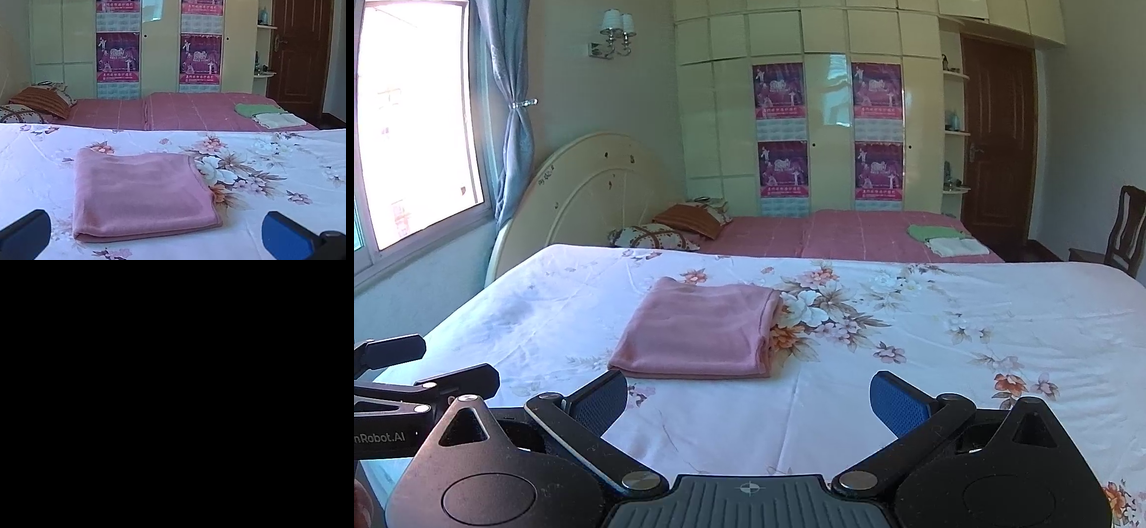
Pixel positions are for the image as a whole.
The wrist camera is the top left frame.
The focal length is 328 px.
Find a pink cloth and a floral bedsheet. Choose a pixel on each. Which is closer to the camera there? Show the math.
Pink cloth: pixel (142, 192), depth ≈ 56.3 cm
Floral bedsheet: pixel (320, 172), depth ≈ 70.2 cm
Compare the depths: 56.3 < 70.2
Answer: pink cloth
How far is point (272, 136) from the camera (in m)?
0.905
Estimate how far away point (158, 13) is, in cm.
267.0
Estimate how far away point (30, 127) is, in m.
0.884
